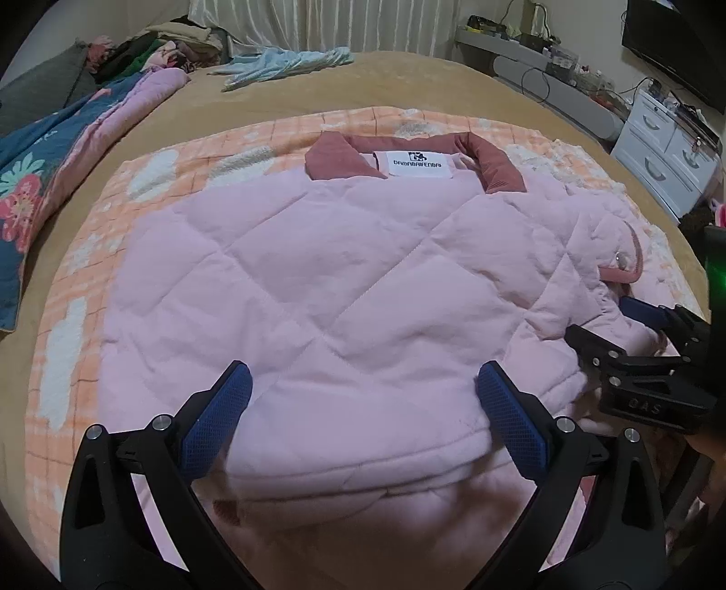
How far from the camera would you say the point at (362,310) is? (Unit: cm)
It's about 11.6 cm away.
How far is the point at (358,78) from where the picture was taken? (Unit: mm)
It's 599 mm away.
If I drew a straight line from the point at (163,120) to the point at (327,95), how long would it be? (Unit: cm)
44.7 cm
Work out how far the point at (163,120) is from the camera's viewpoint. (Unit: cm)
The depth is 48.8 cm.
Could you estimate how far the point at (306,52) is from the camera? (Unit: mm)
I'd estimate 676 mm.
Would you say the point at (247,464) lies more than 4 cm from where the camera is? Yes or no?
yes
